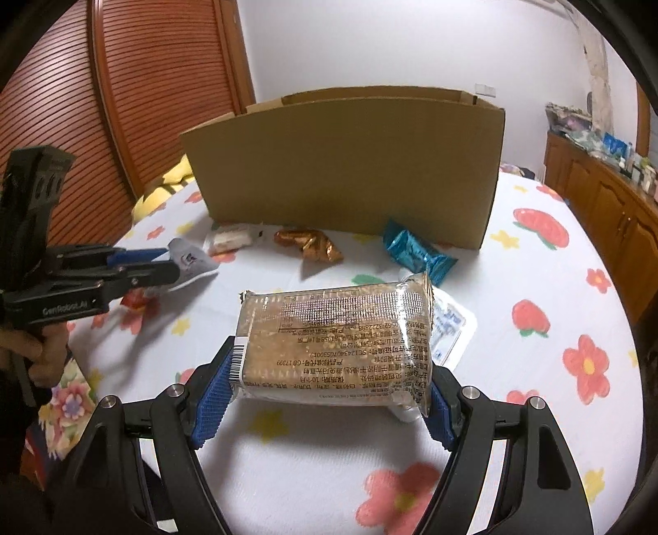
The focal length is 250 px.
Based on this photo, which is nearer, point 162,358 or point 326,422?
point 326,422

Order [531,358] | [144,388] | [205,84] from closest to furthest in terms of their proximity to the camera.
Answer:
[531,358], [144,388], [205,84]

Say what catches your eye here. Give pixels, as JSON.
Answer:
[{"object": "clear-wrapped brown cereal bar", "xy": [341, 338]}]

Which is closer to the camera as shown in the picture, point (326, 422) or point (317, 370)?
point (317, 370)

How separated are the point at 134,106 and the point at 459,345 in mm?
1078

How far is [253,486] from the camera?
3.61 inches

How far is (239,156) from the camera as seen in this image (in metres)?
0.211

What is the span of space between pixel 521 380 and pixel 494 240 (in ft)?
0.454

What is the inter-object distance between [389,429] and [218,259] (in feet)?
0.688

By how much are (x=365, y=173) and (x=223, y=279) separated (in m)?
0.149

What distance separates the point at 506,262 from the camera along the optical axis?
0.176 metres

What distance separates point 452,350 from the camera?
0.132 m

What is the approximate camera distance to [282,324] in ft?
0.332

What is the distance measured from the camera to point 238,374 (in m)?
0.091

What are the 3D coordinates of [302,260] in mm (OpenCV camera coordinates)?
(-17, -10, 215)

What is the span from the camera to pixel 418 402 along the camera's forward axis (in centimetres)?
7.7

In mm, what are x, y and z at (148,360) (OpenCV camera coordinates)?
(-137, 69, 156)

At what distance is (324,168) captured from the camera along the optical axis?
0.633 feet
